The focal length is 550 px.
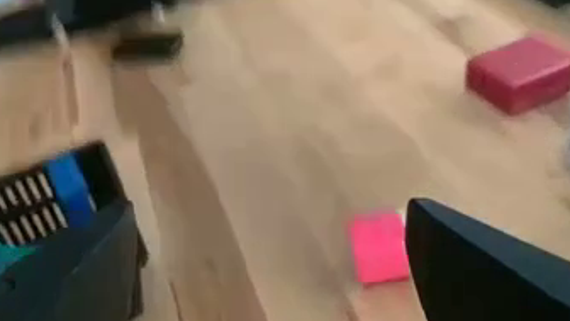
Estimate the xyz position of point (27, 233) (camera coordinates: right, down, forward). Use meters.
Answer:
(-0.159, 0.045, 0.329)

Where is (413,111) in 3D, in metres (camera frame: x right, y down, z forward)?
(0.089, -0.035, 0.399)

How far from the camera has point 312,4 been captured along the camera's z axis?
1.763 ft

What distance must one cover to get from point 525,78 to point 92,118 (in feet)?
1.050

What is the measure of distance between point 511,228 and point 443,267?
0.239m

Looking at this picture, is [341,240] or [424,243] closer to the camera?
[424,243]

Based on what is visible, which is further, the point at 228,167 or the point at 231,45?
the point at 231,45

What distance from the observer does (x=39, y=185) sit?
0.319 m

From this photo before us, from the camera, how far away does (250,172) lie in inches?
14.54

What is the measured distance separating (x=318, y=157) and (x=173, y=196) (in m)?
0.099

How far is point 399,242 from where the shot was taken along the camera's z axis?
291 millimetres

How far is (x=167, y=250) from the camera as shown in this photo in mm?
326

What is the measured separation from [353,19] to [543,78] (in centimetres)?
18.7

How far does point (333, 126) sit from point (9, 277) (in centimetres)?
33.6

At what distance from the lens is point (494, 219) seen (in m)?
0.319

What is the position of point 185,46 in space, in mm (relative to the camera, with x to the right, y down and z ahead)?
(-94, -107, 507)

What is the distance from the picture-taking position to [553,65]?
0.375 meters

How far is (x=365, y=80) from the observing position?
432 millimetres

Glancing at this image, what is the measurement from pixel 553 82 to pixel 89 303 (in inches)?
14.61

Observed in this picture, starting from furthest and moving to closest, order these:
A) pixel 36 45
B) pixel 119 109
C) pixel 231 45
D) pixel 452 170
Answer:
pixel 36 45, pixel 231 45, pixel 119 109, pixel 452 170

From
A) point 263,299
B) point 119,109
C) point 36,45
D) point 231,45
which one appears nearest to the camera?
point 263,299

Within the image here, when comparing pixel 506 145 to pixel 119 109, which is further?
pixel 119 109

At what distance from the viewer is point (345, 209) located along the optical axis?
33.6cm
